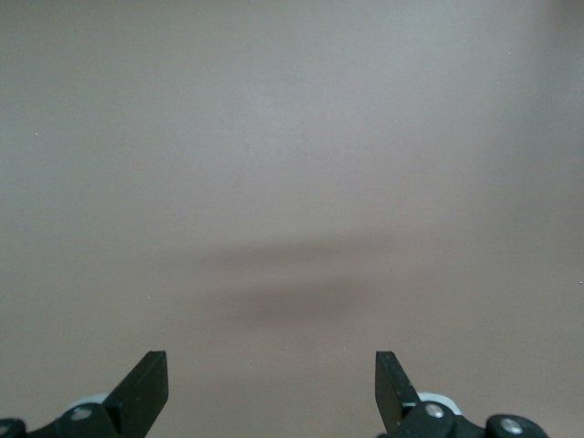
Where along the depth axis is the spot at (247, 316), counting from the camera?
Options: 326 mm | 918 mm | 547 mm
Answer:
547 mm
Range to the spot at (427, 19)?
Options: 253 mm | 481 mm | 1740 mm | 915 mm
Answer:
481 mm
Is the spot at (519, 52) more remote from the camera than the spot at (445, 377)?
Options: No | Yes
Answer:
No
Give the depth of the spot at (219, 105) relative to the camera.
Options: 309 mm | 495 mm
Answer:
495 mm
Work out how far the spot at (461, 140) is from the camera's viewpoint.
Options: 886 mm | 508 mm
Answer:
508 mm
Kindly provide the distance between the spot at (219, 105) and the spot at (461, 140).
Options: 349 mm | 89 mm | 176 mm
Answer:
349 mm
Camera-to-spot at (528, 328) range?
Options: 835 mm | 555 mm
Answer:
555 mm
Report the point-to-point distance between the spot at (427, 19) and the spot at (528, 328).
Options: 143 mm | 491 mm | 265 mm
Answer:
491 mm
